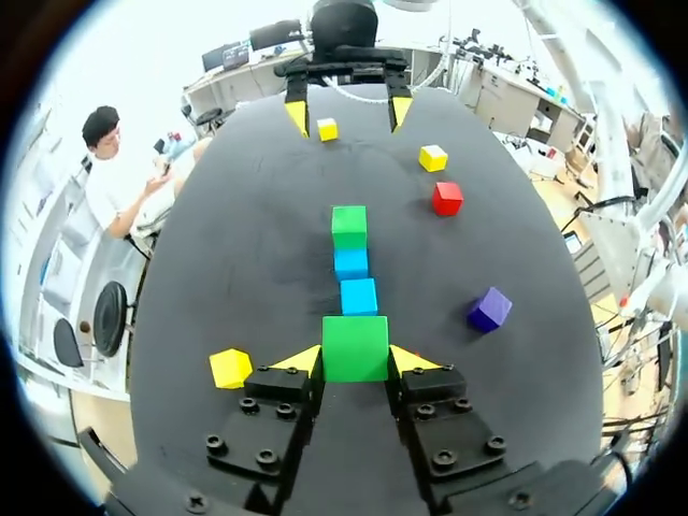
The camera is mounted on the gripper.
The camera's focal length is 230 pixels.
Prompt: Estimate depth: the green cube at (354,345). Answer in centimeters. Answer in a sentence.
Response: The distance between the lens and the green cube at (354,345) is 9.9 cm.

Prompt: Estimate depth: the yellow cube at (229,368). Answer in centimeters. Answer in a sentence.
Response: The distance between the lens and the yellow cube at (229,368) is 16.6 cm.

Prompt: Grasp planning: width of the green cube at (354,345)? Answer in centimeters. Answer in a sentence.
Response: The green cube at (354,345) is approximately 3.2 cm in width.

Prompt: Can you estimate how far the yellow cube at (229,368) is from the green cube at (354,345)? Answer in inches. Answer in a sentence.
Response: The direct distance between the green cube at (354,345) and the yellow cube at (229,368) works out to 5.6 in.

